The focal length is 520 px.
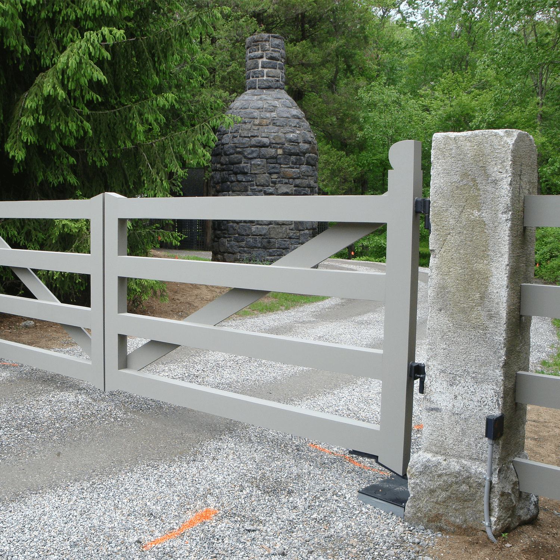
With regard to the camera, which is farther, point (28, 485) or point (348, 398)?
point (348, 398)

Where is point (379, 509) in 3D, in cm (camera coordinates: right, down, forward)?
(47, 108, 245)

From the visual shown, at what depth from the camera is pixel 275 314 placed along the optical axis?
8.34 m

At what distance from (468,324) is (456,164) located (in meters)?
0.66

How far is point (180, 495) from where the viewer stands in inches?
100

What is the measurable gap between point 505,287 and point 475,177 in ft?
1.50

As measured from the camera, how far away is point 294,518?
93.4 inches

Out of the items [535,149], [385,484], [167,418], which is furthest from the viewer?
[167,418]

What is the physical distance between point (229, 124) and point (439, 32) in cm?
2110

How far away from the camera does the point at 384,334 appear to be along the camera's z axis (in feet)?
8.32

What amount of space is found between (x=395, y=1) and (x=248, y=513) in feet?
99.7

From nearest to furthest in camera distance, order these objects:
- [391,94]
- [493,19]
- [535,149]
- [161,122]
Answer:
[535,149], [161,122], [493,19], [391,94]

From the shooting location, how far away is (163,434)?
3.34 m

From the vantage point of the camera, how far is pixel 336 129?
22250mm

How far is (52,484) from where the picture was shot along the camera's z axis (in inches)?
105

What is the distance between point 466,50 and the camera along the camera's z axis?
2447 centimetres

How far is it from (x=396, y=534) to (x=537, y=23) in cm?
1930

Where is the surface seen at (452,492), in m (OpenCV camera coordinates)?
(0.73, 0.90, 2.20)

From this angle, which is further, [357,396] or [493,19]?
[493,19]

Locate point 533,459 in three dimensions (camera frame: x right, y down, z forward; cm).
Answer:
(149, 106, 306)

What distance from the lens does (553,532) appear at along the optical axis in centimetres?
225

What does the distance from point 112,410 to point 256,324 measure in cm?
377
